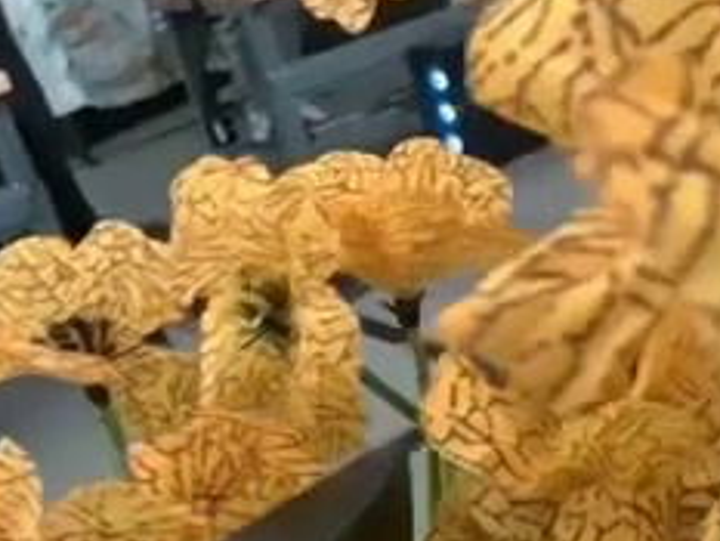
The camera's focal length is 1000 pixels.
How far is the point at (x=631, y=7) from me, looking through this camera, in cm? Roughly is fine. 7 centimeters.
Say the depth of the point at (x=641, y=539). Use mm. 112 millimeters.
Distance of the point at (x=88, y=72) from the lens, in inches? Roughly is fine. 189 inches.
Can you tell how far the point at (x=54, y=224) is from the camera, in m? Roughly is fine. 2.88 meters.
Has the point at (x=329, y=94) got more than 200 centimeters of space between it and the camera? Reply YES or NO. YES.
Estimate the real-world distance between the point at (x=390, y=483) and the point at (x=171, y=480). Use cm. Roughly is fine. 4 centimeters.
